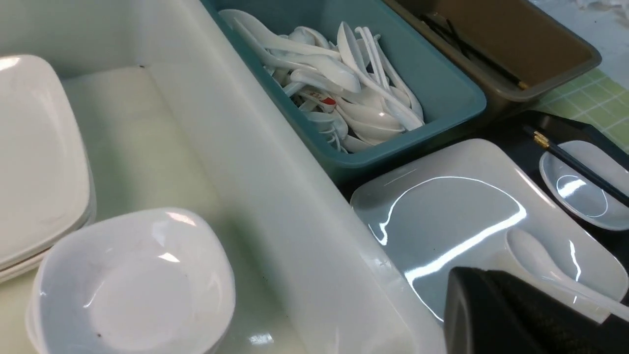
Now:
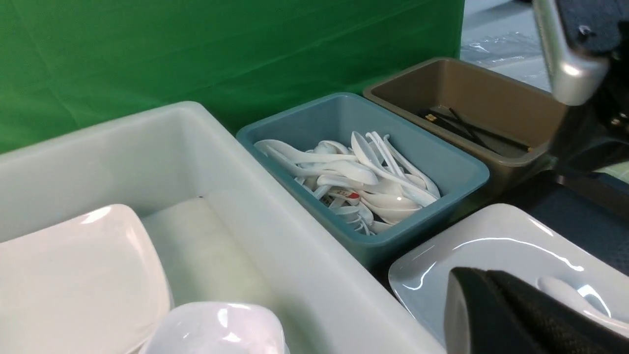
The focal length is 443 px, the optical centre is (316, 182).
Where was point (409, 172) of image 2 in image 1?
[393, 84]
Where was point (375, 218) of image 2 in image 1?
[349, 132]
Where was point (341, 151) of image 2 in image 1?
[321, 44]
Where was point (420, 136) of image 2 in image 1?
[416, 45]
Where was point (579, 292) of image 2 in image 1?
[546, 249]
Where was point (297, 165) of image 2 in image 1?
[267, 50]
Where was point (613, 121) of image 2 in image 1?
moved
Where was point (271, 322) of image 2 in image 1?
[217, 241]
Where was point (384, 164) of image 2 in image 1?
[369, 70]
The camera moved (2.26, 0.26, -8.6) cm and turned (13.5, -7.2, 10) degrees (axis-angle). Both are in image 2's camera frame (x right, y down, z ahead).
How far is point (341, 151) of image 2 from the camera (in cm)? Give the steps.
Same point in image 1: (321, 44)
Lens distortion: small
Corrected for the turn = (321, 44) rotated by (-13.5, 7.2, -10) degrees = (361, 148)
Parallax in x = 361 - 341 = 20 px
Pixels from centre = 361 - 316 = 45 px
Depth = (focal length * move right - pixels from centre * move ahead) / parallax = (443 * 2.26 - 45 * (-8.6)) / 20 = (1001.18 - (-387)) / 20 = 1388.18 / 20 = 69.4 cm
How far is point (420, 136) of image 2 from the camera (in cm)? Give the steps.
Same point in image 1: (416, 45)
Lens distortion: small
Corrected for the turn = (416, 45) rotated by (-13.5, 7.2, -10) degrees = (454, 131)
Parallax in x = 454 - 420 = 34 px
Pixels from centre = 454 - 316 = 138 px
Depth = (focal length * move right - pixels from centre * move ahead) / parallax = (443 * 2.26 - 138 * (-8.6)) / 34 = (1001.18 - (-1186.8)) / 34 = 2187.98 / 34 = 64.4 cm
